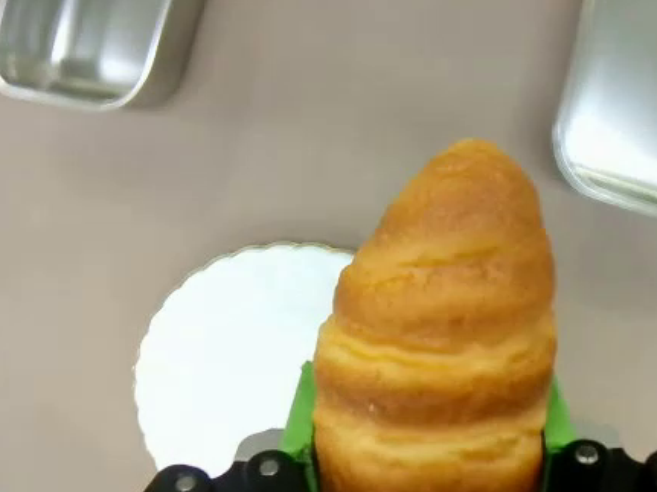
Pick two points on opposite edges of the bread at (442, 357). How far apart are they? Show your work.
Physical size ~ 5.0 cm
Opposite edges: (316, 357), (554, 357)
Size in pixels = 554 - 316 = 238 px
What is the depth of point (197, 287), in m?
0.312
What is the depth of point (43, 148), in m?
0.319
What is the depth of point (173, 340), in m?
0.321
